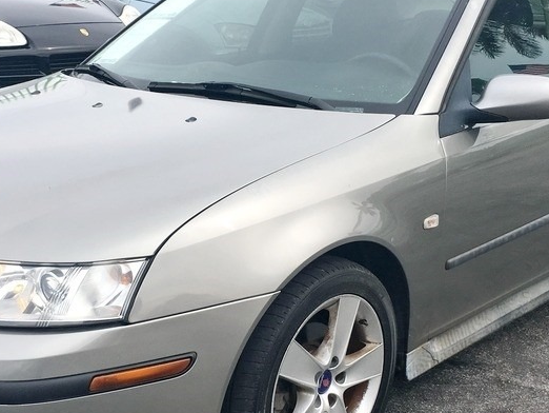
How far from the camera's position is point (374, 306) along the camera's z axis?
283cm

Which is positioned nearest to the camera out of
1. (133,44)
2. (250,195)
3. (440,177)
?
(250,195)

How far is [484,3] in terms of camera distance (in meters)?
3.36

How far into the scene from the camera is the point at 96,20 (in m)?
6.93

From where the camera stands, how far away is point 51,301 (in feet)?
7.28

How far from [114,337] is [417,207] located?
1.12 m

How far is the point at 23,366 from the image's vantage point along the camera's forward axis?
2.14 meters

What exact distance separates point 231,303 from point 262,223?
0.23 metres

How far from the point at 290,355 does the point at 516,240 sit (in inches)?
48.5

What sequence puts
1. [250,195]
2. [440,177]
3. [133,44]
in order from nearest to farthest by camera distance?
1. [250,195]
2. [440,177]
3. [133,44]

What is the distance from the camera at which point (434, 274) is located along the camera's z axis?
10.1 feet

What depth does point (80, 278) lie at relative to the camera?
2235mm

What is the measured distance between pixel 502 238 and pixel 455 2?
824mm

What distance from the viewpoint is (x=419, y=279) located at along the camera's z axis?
9.85 feet

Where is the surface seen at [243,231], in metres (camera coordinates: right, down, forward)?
(-0.08, 0.06, 2.43)

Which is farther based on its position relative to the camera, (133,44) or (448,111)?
(133,44)

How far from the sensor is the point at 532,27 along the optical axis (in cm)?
365

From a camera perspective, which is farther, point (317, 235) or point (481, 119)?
point (481, 119)

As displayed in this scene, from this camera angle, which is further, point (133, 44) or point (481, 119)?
point (133, 44)

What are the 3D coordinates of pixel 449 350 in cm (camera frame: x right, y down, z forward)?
(59, 49, 328)

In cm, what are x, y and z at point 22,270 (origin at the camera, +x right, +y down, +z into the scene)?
(-59, 15, 224)

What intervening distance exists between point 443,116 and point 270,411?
3.71 ft

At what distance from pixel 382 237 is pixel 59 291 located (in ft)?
3.27
